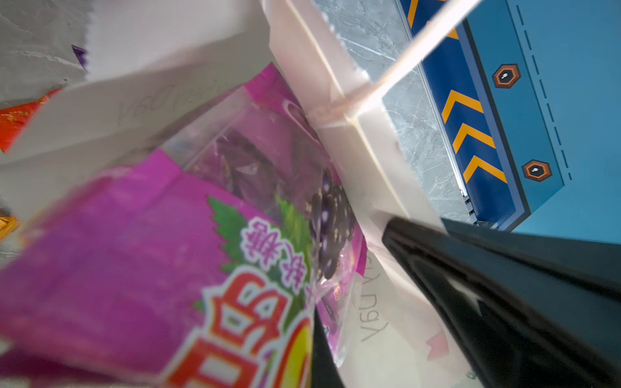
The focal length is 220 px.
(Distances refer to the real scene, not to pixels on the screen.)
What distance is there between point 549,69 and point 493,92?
3.39 inches

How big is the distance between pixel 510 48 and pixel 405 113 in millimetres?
210

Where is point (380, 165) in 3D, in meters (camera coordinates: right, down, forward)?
(0.027, -0.008, 0.074)

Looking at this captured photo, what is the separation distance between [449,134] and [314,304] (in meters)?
0.674

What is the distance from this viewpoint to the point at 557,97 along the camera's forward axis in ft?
1.299

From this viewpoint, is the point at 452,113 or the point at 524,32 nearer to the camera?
the point at 524,32

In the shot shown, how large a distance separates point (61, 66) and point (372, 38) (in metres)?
0.527

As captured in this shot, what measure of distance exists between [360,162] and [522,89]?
572mm

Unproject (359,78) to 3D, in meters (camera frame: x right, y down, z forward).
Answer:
(0.016, -0.030, 0.062)

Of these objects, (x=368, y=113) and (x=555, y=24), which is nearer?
(x=368, y=113)

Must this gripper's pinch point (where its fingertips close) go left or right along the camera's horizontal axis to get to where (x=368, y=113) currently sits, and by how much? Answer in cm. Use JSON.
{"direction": "right", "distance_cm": 2.1}

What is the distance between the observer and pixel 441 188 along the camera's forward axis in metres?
0.512

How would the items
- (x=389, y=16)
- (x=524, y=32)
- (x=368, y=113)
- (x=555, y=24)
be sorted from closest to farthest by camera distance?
1. (x=368, y=113)
2. (x=555, y=24)
3. (x=524, y=32)
4. (x=389, y=16)

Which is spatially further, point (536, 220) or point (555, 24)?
point (536, 220)

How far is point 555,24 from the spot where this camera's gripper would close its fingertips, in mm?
595

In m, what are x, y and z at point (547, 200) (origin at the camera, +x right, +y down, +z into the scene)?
(0.524, 0.022, 0.464)

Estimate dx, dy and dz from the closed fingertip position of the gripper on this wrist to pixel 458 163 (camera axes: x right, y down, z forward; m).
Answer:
(0.430, -0.119, 0.504)

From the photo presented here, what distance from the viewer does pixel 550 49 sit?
0.381m

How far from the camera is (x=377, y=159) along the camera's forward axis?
0.073 m

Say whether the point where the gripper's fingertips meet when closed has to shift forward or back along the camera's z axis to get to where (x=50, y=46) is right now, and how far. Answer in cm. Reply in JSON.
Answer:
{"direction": "forward", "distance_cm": 19.5}

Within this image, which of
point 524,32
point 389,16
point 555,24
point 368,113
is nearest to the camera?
point 368,113

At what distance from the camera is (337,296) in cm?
11.5

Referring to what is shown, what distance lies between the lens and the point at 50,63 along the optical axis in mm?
289

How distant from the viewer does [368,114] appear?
67 mm

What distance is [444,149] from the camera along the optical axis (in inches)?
20.59

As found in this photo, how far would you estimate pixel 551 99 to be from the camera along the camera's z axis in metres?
0.403

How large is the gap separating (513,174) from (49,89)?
850 millimetres
